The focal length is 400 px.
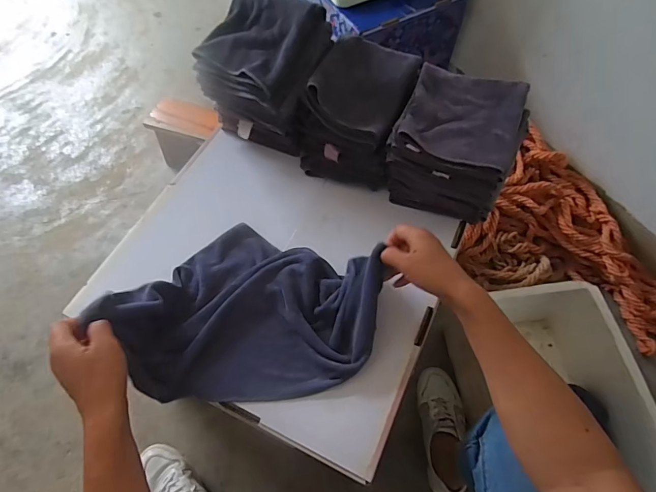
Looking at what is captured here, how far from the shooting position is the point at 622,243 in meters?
0.977

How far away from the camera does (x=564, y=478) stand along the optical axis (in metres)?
0.363

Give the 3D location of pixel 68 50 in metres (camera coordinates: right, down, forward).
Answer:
(-1.062, -0.803, 1.648)

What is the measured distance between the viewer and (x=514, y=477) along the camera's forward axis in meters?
0.434

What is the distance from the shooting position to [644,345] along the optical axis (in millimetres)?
959

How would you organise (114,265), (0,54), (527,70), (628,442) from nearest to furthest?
1. (114,265)
2. (628,442)
3. (527,70)
4. (0,54)

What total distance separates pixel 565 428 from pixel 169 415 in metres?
0.807

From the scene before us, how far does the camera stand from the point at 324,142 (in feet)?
2.189

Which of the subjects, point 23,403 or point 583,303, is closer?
point 583,303

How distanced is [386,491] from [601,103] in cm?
111.4

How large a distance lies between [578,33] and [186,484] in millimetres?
1305

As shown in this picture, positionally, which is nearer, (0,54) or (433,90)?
(433,90)

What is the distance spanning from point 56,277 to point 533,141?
132.1cm

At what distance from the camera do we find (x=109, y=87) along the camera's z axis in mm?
1497

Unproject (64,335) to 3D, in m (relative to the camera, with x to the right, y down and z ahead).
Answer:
(-0.276, 0.094, 0.420)

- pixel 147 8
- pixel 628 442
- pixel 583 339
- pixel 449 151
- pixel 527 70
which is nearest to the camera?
pixel 449 151

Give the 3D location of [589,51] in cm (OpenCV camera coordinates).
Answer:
(63.6, -47.4, 97.8)

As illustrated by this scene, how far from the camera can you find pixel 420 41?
1.111 meters

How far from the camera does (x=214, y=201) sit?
726 mm

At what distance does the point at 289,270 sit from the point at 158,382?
226 mm

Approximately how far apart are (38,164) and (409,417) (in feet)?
4.426

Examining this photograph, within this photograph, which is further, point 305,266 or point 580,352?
point 580,352

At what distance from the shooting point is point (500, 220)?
0.993m
